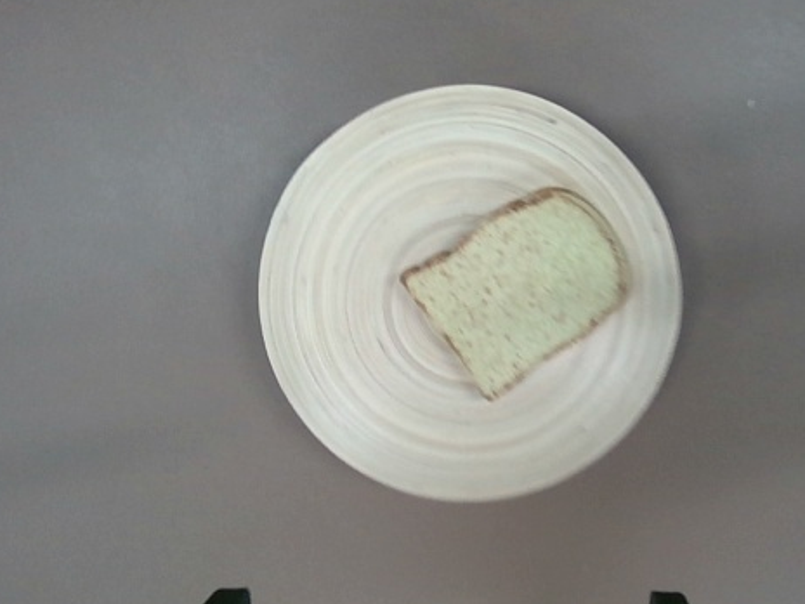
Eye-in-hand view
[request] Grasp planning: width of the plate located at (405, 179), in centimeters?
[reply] Measured across, the plate located at (405, 179) comes to 32 cm.
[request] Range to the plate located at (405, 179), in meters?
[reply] From the lens, the plate located at (405, 179) is about 0.48 m away.
